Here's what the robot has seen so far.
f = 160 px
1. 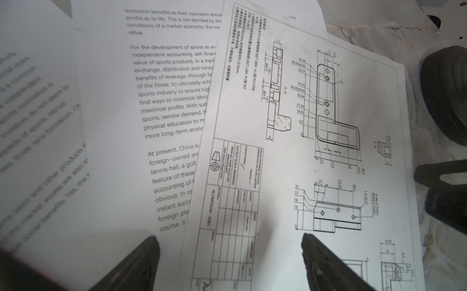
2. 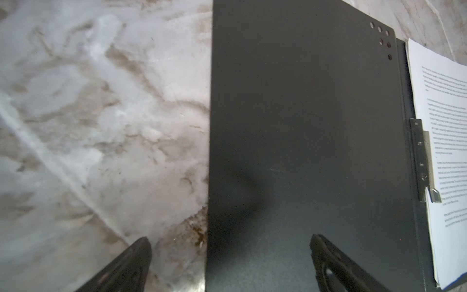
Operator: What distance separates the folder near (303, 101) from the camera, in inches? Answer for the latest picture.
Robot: 5.6 inches.
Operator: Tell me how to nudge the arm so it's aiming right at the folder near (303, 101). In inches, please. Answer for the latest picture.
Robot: Right 2.6 inches; up 2.4 inches.
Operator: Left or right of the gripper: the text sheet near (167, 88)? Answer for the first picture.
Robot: Left.
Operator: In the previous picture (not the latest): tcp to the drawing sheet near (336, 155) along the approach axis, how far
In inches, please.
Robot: 2.5 inches.
